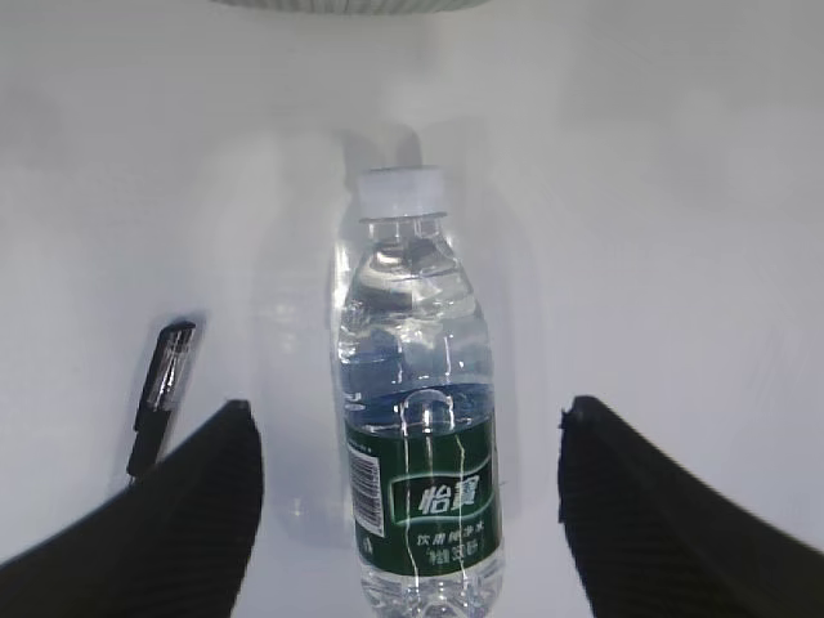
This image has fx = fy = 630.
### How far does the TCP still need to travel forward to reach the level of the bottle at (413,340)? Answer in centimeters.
about 10.2 centimetres

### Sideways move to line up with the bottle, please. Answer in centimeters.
right by 0.4 centimetres

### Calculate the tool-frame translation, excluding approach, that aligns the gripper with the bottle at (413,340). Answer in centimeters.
right by 0.4 centimetres, down by 4.1 centimetres

